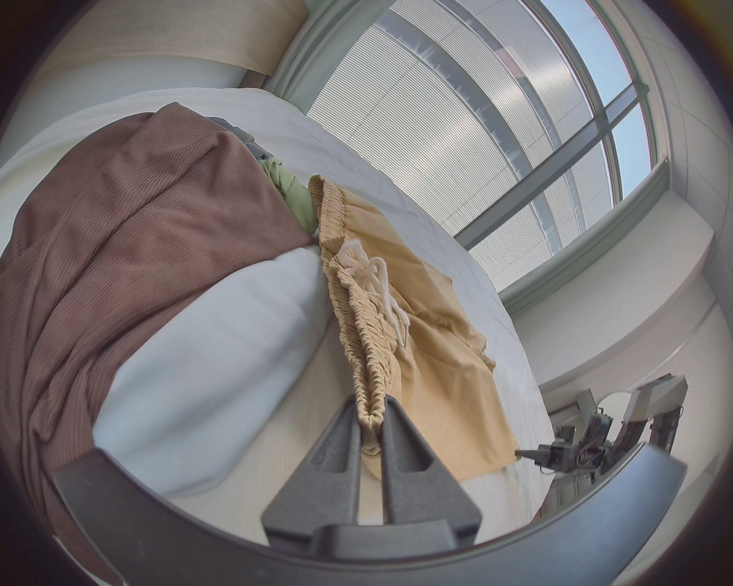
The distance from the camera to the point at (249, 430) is 0.104 m.
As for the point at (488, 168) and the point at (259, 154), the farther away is the point at (488, 168).
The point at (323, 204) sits 0.205 m from the camera.
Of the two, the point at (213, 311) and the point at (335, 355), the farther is the point at (335, 355).
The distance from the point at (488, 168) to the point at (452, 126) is 0.376 m.
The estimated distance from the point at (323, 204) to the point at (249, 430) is 0.218 m.
